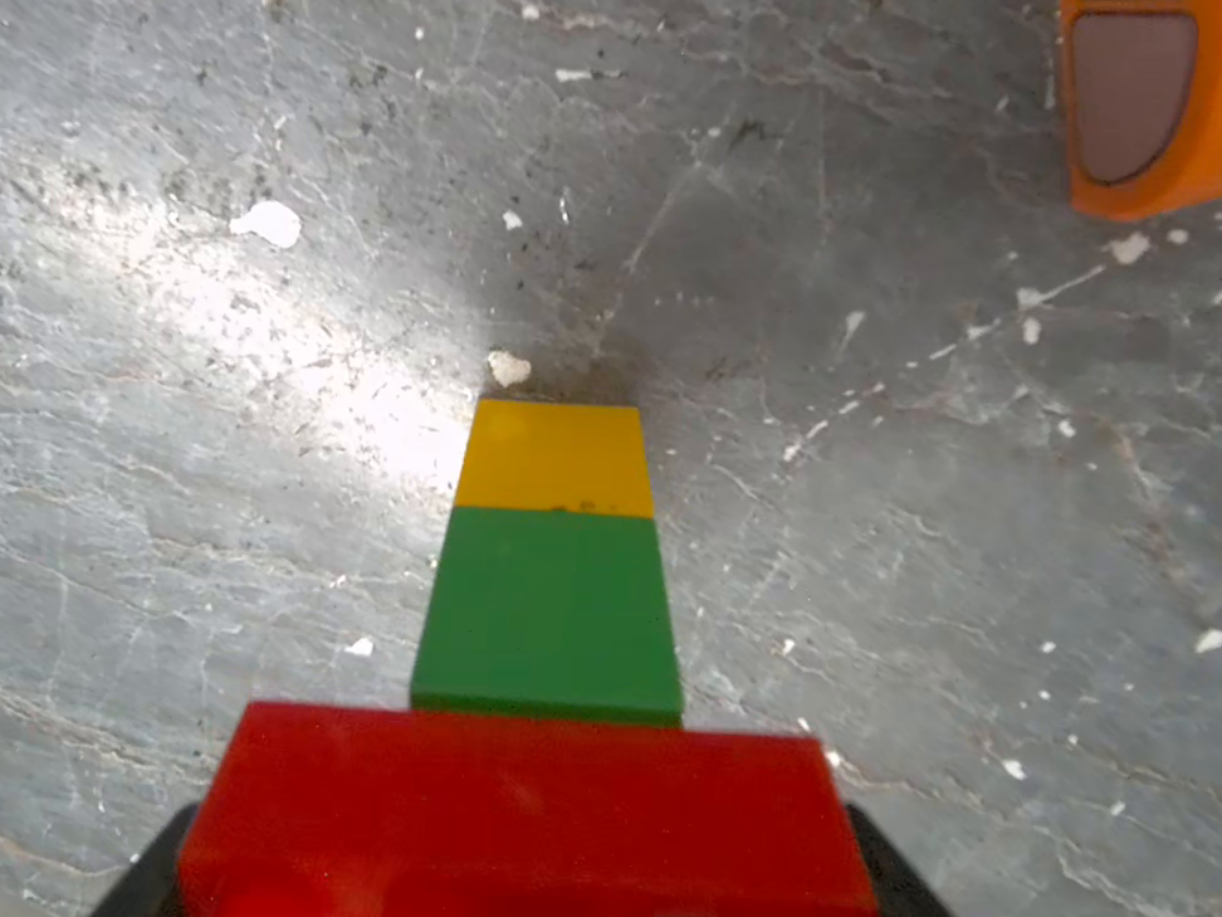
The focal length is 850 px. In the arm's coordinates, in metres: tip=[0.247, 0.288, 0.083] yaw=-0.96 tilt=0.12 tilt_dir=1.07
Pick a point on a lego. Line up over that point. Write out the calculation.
Lego: pixel (500, 913)
Going straight down, the gripper lands at: (533, 845)
Offset right in the picture ≈ -0.003 m
Offset up in the picture ≈ 0.010 m (measured in the arm's xy plane; from this camera angle, the point appears below the landing spot)
Picture right, in the arm's axes = (cos(yaw), sin(yaw)) = (cos(-0.96), sin(-0.96)) = (0.574, -0.819)
Picture up, in the arm's axes = (-sin(yaw), cos(yaw)) = (0.819, 0.574)
Move = offset right * picture right + offset up * picture up = -0.003 * (0.574, -0.819) + 0.010 * (0.819, 0.574) = (0.006, 0.008) m
Target = tip + move = (0.247, 0.288) + (0.006, 0.008) = (0.253, 0.296) m
Distance to move = sqrt(0.006^2 + 0.008^2) = 0.010 m
Lined up before moving (within 0.02 m)? 0.010 < 0.02, so yes
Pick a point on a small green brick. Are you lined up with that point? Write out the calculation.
Small green brick: pixel (551, 620)
Going straight down, the gripper lands at: (533, 845)
Offset right in the picture ≈ 0.000 m
Offset up in the picture ≈ 0.012 m
Picture right, in the arm's axes = (cos(yaw), sin(yaw)) = (cos(-0.96), sin(-0.96)) = (0.574, -0.819)
Picture up, in the arm's axes = (-sin(yaw), cos(yaw)) = (0.819, 0.574)
Move = offset right * picture right + offset up * picture up = 0.000 * (0.574, -0.819) + 0.012 * (0.819, 0.574) = (0.010, 0.007) m
Target = tip + move = (0.247, 0.288) + (0.010, 0.007) = (0.257, 0.295) m
Distance to move = sqrt(0.010^2 + 0.007^2) = 0.012 m
Lined up (within 0.02 m)? 0.012 < 0.02, so yes
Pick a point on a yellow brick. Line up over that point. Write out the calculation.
Yellow brick: pixel (551, 452)
Going straight down, the gripper lands at: (533, 845)
Offset right in the picture ≈ -0.001 m
Offset up in the picture ≈ 0.016 m
Picture right, in the arm's axes = (cos(yaw), sin(yaw)) = (cos(-0.96), sin(-0.96)) = (0.574, -0.819)
Picture up, in the arm's axes = (-sin(yaw), cos(yaw)) = (0.819, 0.574)
Move = offset right * picture right + offset up * picture up = -0.001 * (0.574, -0.819) + 0.016 * (0.819, 0.574) = (0.013, 0.010) m
Target = tip + move = (0.247, 0.288) + (0.013, 0.010) = (0.260, 0.298) m
Distance to move = sqrt(0.013^2 + 0.010^2) = 0.016 m
Lined up before moving (within 0.02 m)? 0.016 < 0.02, so yes
